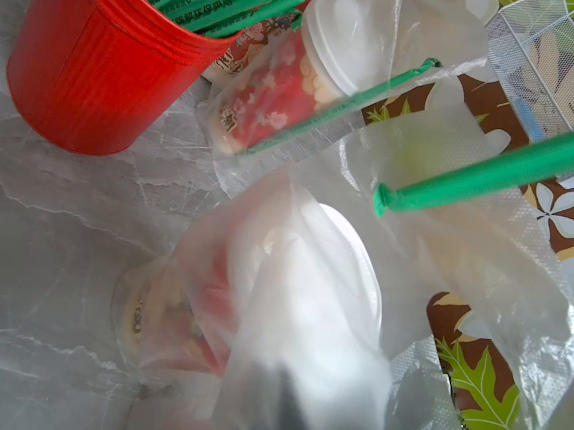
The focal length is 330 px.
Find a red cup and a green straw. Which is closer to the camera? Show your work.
Red cup: pixel (103, 61), depth: about 18.7 cm
Green straw: pixel (365, 98), depth: about 28.0 cm
Depths: 18.7 < 28.0
Closer: red cup
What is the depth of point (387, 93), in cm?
27.4
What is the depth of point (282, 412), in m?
0.074
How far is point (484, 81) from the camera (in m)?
0.647
